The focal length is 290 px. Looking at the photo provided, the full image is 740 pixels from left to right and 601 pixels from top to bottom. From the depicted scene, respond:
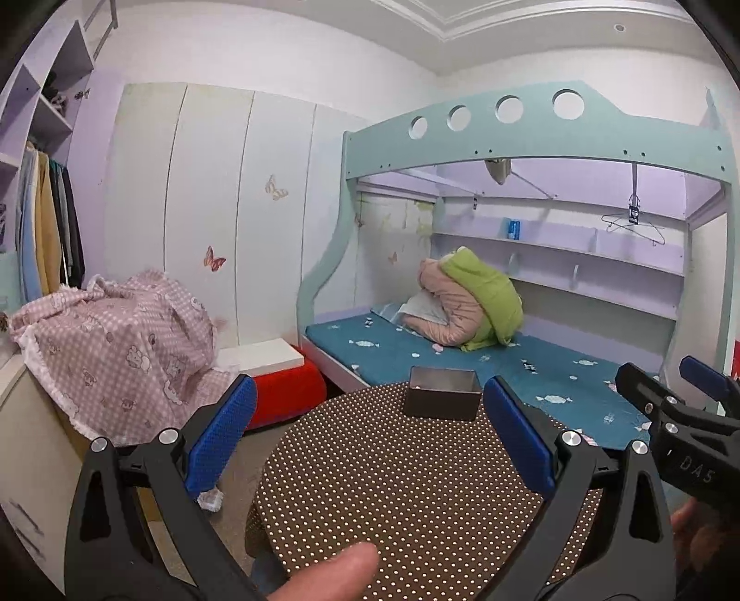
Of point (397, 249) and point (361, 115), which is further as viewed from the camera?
point (397, 249)

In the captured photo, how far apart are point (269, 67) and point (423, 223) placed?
1618 millimetres

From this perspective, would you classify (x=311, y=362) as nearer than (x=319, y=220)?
Yes

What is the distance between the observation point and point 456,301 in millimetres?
1530

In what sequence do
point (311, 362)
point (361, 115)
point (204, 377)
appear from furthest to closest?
point (361, 115) → point (311, 362) → point (204, 377)

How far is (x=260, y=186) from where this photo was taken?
1382 mm

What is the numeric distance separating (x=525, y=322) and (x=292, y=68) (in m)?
2.257

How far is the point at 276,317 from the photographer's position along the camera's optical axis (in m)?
1.616

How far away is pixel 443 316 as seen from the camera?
1615 millimetres

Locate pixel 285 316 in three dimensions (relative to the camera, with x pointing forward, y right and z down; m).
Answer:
(1.651, -0.507, 0.114)

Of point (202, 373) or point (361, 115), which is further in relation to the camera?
point (361, 115)

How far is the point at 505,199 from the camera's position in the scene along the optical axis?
5.805 ft

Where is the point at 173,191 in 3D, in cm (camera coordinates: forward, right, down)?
(109.5, -98.0, -53.0)

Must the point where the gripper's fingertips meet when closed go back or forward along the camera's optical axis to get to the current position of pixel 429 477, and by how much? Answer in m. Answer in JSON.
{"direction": "forward", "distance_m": 0.235}

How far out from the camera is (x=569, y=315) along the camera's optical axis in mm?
1483

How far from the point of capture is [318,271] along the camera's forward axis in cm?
171.3

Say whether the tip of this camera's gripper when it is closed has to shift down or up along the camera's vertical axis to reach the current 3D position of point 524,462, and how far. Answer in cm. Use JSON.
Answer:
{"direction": "down", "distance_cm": 1.9}

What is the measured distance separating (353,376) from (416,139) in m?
1.139

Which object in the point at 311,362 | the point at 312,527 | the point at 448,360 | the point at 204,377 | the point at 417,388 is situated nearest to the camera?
the point at 312,527

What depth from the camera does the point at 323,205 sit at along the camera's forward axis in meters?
1.640

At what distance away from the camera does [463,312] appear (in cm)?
149.2

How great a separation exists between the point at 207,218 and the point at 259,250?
0.351m

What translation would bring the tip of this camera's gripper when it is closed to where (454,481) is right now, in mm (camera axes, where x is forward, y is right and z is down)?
(223, 128, 245)

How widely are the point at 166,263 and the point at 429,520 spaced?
1.487 m

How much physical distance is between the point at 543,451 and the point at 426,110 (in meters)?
1.371

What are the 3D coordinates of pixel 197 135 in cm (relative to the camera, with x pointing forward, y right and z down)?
(108.1, -88.9, -83.6)

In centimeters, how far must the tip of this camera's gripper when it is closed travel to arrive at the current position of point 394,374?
115.8
